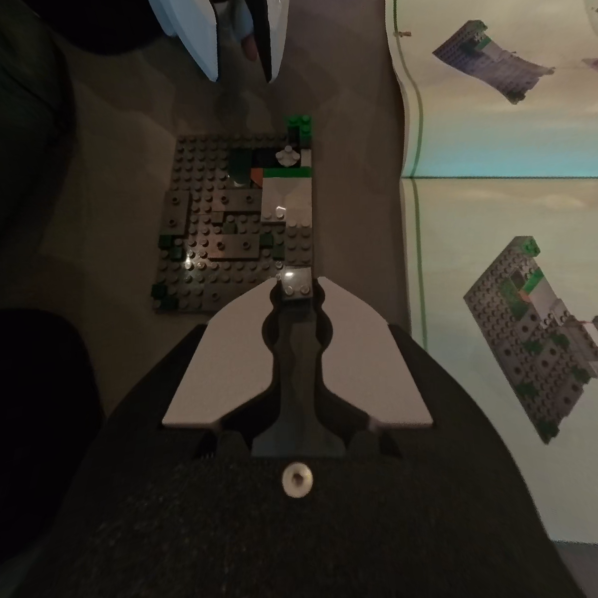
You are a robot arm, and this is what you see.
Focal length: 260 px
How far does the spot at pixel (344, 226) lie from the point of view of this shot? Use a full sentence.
The image puts the spot at pixel (344, 226) at a depth of 0.168 meters.
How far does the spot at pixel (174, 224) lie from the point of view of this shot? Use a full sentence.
The image puts the spot at pixel (174, 224) at a depth of 0.166 meters.
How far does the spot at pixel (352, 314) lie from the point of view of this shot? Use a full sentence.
The image puts the spot at pixel (352, 314) at a depth of 0.100 meters.
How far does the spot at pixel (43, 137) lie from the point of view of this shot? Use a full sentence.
The image puts the spot at pixel (43, 137) at a depth of 0.185 meters.
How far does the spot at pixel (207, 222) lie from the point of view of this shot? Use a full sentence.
The image puts the spot at pixel (207, 222) at a depth of 0.168 meters.
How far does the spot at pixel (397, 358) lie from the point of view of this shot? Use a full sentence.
The image puts the spot at pixel (397, 358) at a depth of 0.081 meters.
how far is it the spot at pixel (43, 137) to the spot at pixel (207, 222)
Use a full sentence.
The vector from the spot at pixel (43, 137) to the spot at pixel (207, 222) has a length of 0.142 meters.
